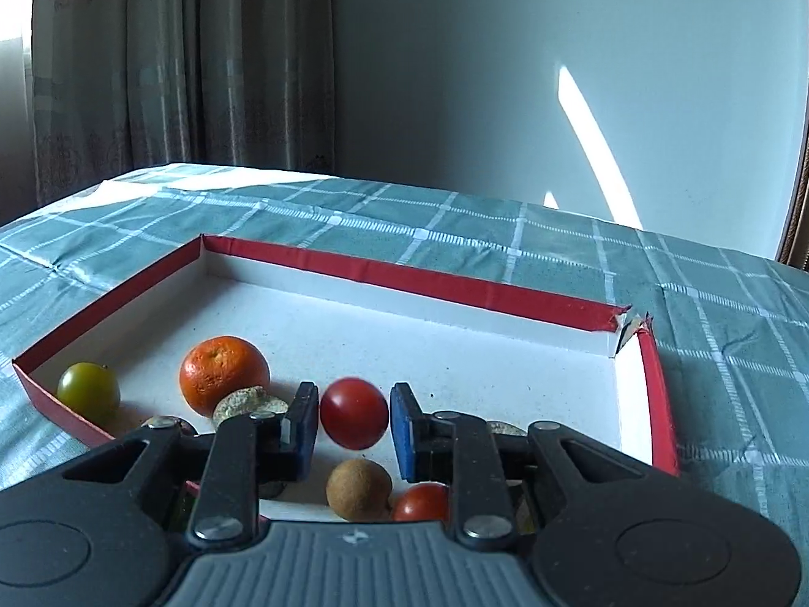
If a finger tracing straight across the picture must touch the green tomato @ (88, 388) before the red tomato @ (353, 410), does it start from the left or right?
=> left
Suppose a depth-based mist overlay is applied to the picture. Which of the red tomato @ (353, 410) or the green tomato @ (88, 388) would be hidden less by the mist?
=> the red tomato
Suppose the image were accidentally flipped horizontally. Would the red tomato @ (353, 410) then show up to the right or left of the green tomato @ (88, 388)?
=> left
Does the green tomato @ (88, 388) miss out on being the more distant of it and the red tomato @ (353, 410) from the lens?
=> no
